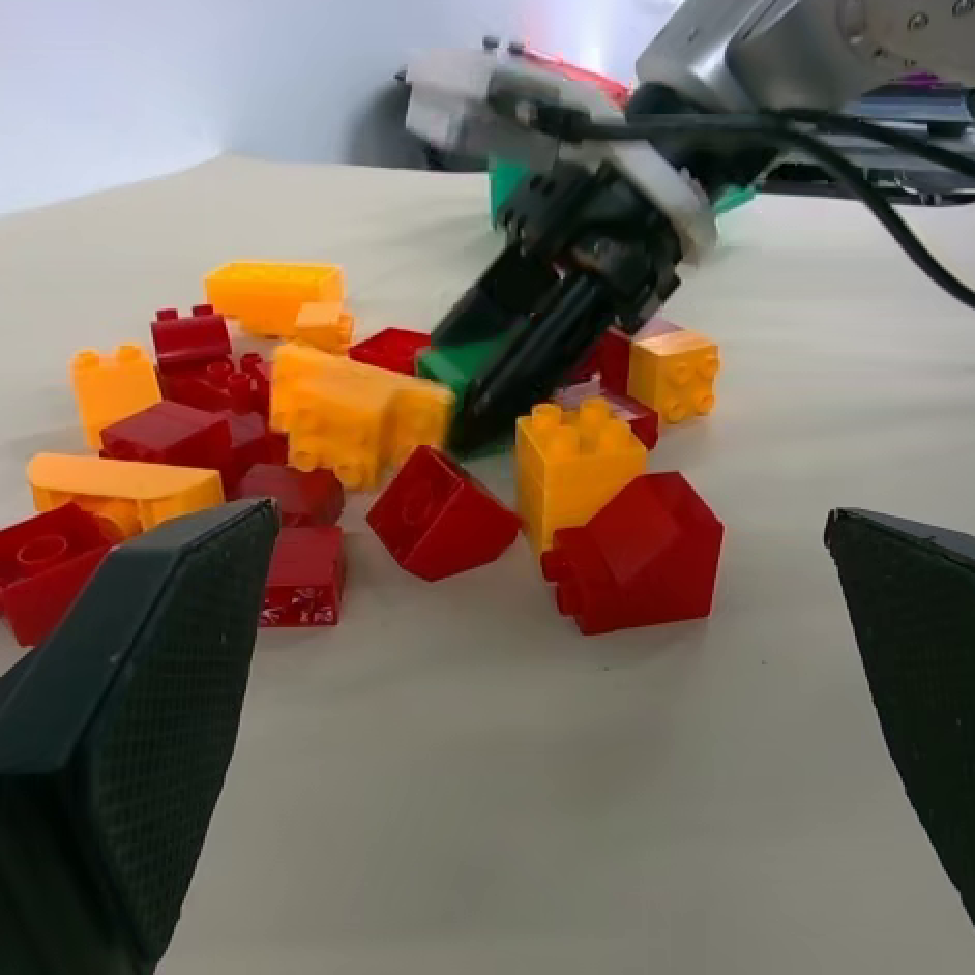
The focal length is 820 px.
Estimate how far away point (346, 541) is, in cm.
27.1
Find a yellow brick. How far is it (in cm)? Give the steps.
Pixel: (673, 365)
Opposite edges: (673, 332), (673, 423)
Apparent size = 423 - 332 = 91 px
True size: about 3.7 cm
Depth = focal length * true size / apparent size = 820 * 3.7 / 91 = 33.3 cm
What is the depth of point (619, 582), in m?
0.223
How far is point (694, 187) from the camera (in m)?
0.265
